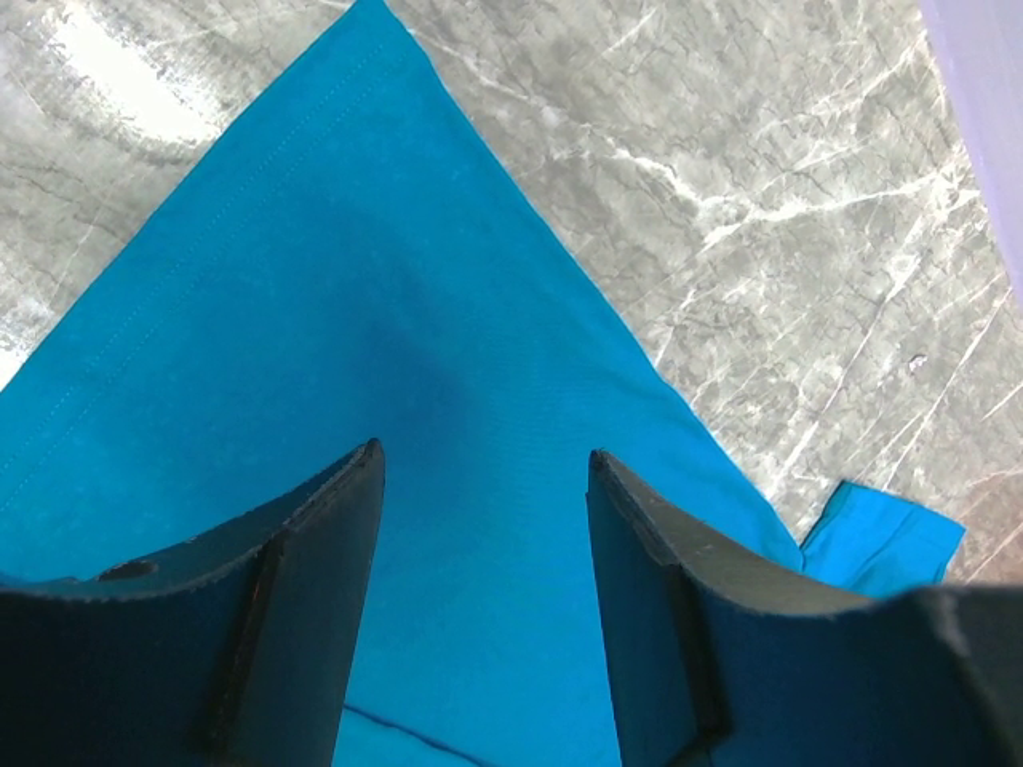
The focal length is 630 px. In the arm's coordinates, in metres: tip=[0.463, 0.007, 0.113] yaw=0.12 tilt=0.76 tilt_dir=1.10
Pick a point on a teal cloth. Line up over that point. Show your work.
Teal cloth: at (346, 280)
Where the gripper would land: (372, 372)
Error right in the picture ≈ -0.008 m
Error up in the picture ≈ 0.034 m
Picture right, in the arm's axes = (cos(yaw), sin(yaw)) = (cos(0.12), sin(0.12)) = (0.993, 0.120)
Picture up, in the arm's axes = (-sin(yaw), cos(yaw)) = (-0.120, 0.993)
Move = error right * picture right + error up * picture up = -0.008 * (0.993, 0.120) + 0.034 * (-0.120, 0.993) = (-0.012, 0.033) m
Target = tip + move = (0.463, 0.007) + (-0.012, 0.033) = (0.451, 0.040) m
Length of the move = sqrt((-0.012)^2 + 0.033^2) = 0.035 m
Already lined up (within 0.02 m)? 0.035 >= 0.02, so no
